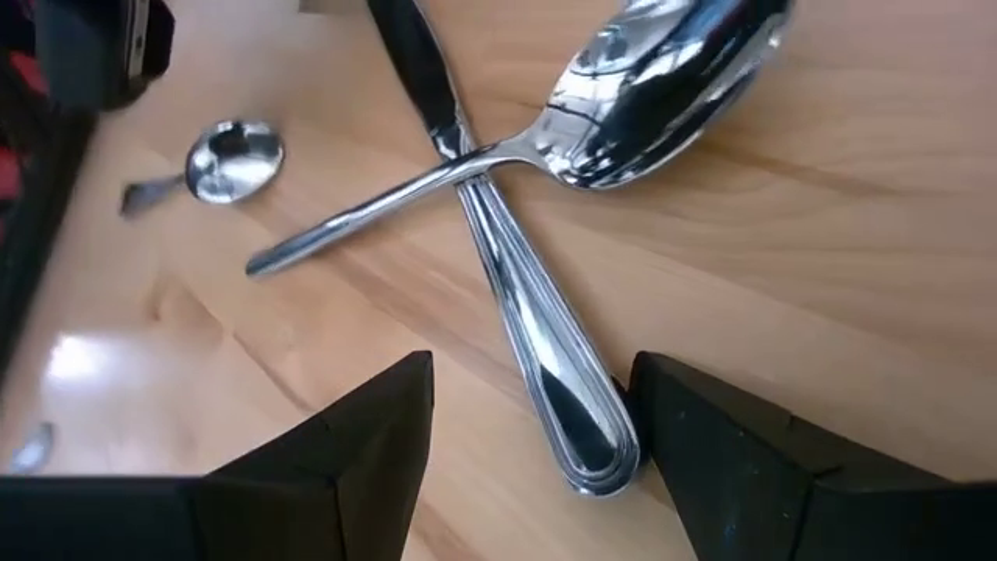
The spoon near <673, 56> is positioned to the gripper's right.
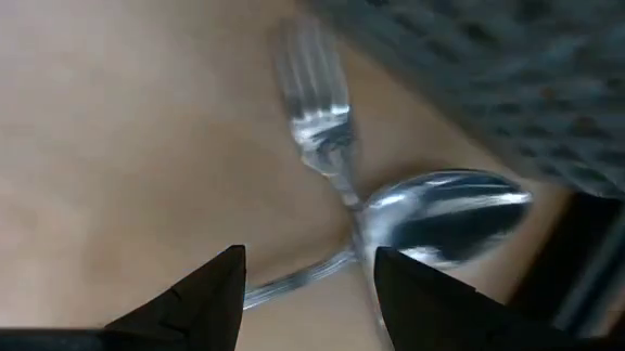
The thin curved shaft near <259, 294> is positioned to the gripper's left.
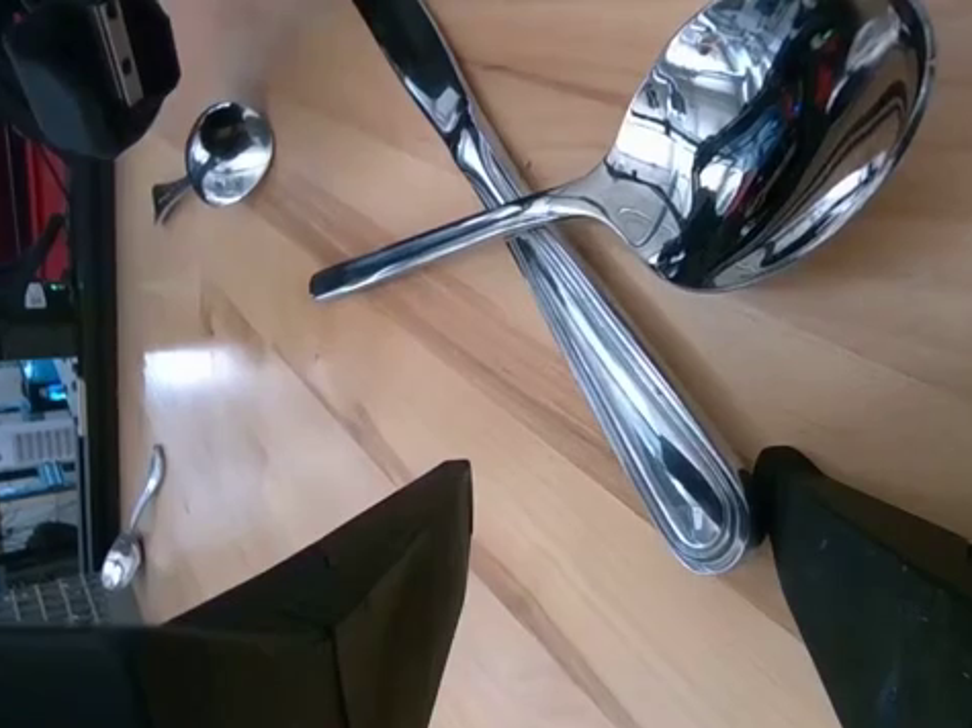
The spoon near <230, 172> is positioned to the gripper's left.
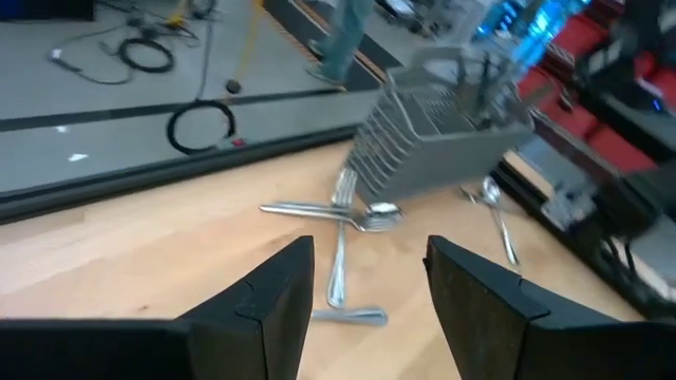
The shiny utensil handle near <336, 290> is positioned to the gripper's left.
